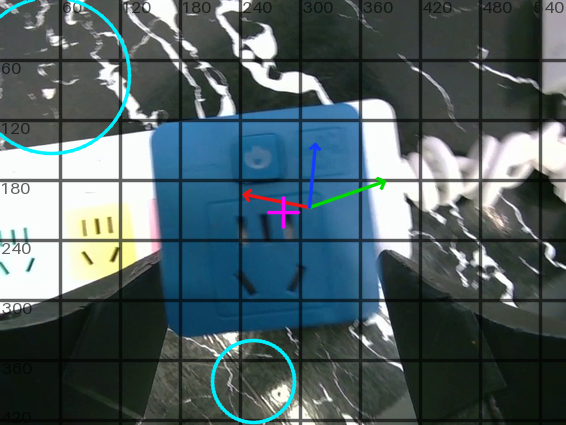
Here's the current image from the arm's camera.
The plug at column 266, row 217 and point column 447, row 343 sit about 6.0 centimeters from each other.
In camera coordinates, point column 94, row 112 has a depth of 19.2 centimeters.
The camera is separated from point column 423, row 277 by 11.2 centimeters.
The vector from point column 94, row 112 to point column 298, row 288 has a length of 16.8 centimeters.
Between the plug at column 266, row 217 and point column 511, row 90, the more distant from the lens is point column 511, row 90.
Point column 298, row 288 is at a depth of 9.3 centimeters.
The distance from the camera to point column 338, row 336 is 18.8 centimeters.
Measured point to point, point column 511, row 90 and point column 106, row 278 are 21.3 centimeters apart.
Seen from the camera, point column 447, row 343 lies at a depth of 9.3 centimeters.
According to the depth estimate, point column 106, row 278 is 10.4 centimeters from the camera.
